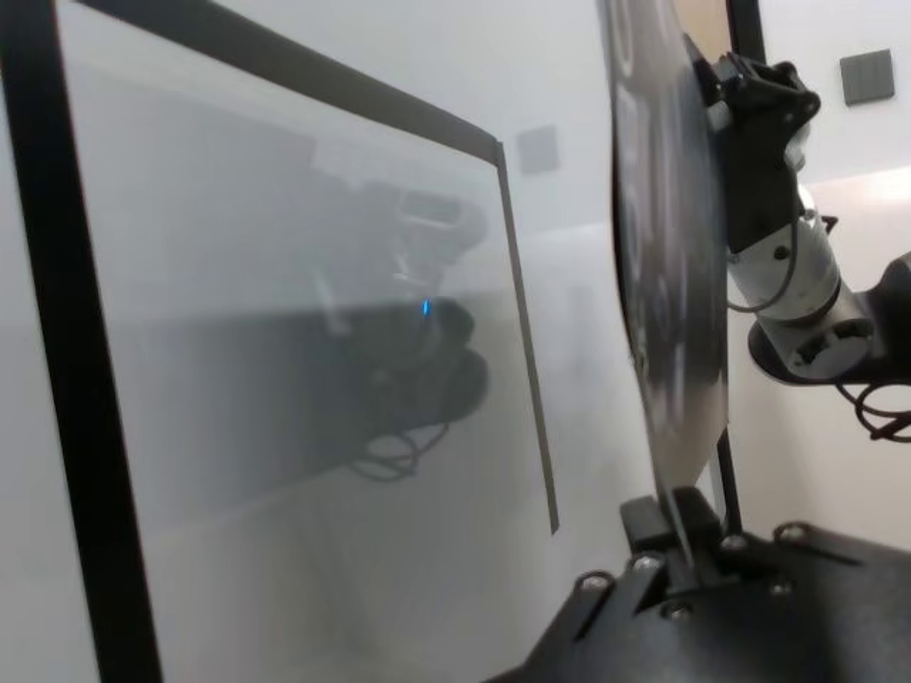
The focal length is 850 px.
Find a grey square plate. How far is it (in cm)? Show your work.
Location: (867, 74)
Endpoints: (864, 52), (871, 101)
Span in pixels = sqrt((871 - 864)^2 + (101 - 52)^2) = 49 px
Real span ≈ 9.2 cm
Distance = focal length * real span / span in pixels = 850 * 9.2 / 49 = 159.6 cm
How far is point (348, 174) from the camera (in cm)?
28.5
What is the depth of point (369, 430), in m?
0.279
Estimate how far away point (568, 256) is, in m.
0.563
